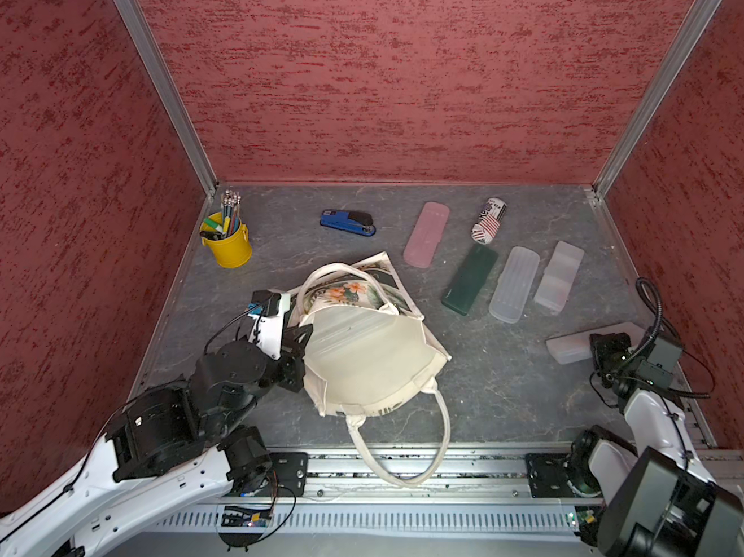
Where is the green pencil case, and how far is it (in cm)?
(471, 277), 103.3 cm
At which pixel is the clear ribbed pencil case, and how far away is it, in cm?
(515, 281), 101.7 cm
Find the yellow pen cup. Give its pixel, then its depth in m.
(223, 230), 0.987 m
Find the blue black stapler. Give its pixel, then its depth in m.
(351, 220), 1.099 m
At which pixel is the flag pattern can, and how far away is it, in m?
(483, 230), 1.088 m
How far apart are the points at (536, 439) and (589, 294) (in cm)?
38.5
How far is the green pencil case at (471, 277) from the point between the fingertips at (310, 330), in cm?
49.9
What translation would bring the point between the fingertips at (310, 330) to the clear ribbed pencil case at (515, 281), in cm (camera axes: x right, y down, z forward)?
44.5, -3.1, 34.8
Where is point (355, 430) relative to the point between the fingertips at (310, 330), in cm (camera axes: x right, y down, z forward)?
7.1, 18.3, 3.6
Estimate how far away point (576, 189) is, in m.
1.237
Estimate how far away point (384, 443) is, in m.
0.803
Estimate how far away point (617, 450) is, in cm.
62.2
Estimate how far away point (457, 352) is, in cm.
91.5
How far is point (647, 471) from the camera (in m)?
0.436
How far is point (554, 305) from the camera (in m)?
0.971
